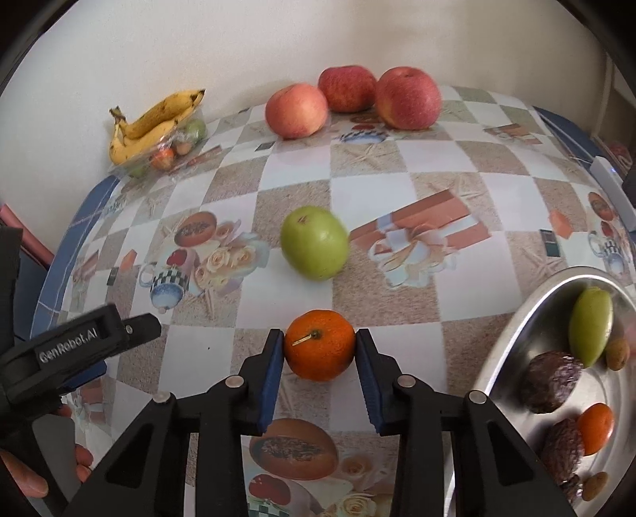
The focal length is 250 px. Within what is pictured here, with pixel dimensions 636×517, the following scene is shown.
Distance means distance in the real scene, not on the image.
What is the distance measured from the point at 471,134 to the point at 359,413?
0.294 m

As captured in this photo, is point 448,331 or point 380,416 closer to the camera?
point 380,416

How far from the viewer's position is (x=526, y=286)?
123 millimetres

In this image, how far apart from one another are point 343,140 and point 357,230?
4.91 inches

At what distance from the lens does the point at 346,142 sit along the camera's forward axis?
0.224 meters

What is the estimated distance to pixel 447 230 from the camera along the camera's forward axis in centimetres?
15.4

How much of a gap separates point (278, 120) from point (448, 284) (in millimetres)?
231

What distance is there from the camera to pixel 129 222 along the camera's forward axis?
0.259 metres

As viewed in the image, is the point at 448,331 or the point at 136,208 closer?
the point at 448,331

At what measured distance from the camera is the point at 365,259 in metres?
0.160

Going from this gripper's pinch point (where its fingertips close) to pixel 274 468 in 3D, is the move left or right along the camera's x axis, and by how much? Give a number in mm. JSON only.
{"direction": "left", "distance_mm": 26}

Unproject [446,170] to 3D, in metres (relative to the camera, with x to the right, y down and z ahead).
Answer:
(0.112, -0.089, 0.176)

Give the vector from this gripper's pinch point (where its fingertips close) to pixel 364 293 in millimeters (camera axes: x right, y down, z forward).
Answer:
(29, -24, 21)

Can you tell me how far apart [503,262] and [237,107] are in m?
0.450

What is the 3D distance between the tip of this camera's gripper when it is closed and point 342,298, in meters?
0.035

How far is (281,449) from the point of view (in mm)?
114

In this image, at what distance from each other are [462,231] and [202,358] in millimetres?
206

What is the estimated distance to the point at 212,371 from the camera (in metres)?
0.146

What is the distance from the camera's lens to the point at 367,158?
0.203 metres

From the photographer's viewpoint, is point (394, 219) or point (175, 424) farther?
point (394, 219)

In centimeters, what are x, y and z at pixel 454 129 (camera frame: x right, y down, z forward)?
(16.1, -16.9, 21.6)

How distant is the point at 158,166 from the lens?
11.67 inches

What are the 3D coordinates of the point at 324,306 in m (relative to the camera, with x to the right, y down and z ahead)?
(0.005, 0.020, 0.153)

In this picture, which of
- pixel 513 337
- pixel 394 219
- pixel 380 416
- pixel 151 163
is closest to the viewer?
pixel 380 416

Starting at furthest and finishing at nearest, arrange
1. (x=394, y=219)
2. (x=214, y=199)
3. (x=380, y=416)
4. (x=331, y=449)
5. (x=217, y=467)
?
(x=214, y=199)
(x=394, y=219)
(x=331, y=449)
(x=380, y=416)
(x=217, y=467)

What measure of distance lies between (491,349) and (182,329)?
21.6 cm

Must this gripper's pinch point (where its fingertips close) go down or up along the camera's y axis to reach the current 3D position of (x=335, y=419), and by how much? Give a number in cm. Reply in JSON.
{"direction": "down", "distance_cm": 4.5}
